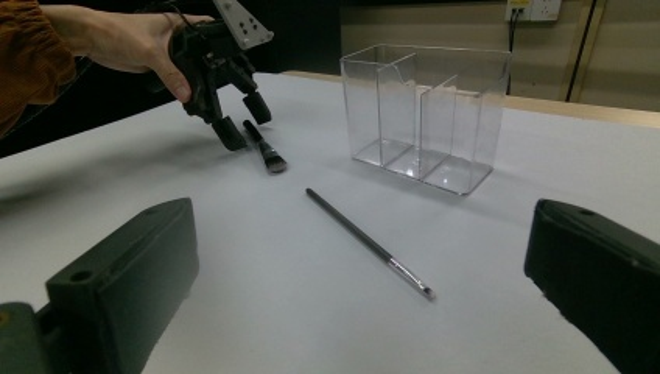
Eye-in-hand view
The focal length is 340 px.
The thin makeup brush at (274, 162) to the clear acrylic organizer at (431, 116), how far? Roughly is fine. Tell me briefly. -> Looks like 16cm.
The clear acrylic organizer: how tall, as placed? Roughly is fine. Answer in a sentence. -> It's 10cm tall.
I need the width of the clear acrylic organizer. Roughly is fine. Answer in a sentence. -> It measures about 13cm.
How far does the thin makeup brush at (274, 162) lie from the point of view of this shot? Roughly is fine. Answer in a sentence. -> The camera is 34cm from the thin makeup brush at (274, 162).
